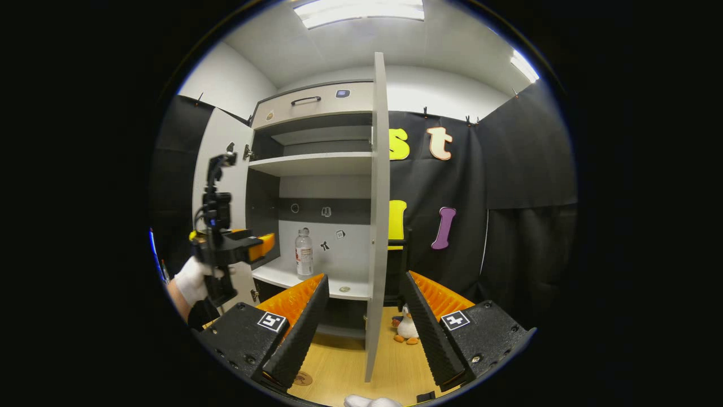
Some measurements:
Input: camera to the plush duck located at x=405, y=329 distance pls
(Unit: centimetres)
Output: 55.2
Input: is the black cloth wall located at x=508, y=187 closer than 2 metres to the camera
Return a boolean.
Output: true
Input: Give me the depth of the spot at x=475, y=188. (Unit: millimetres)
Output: 1044
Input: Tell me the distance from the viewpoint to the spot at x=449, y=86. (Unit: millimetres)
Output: 1108
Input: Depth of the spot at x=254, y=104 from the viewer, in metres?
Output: 1.202
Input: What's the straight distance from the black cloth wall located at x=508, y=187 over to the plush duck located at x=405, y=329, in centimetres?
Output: 108.5
